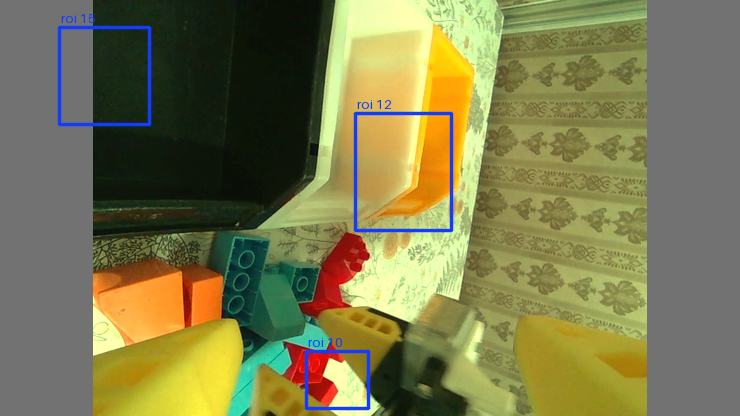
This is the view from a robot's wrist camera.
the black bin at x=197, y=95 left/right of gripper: left
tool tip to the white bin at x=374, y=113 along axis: 24 cm
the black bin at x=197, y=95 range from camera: 21 cm
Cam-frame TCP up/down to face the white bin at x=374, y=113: up
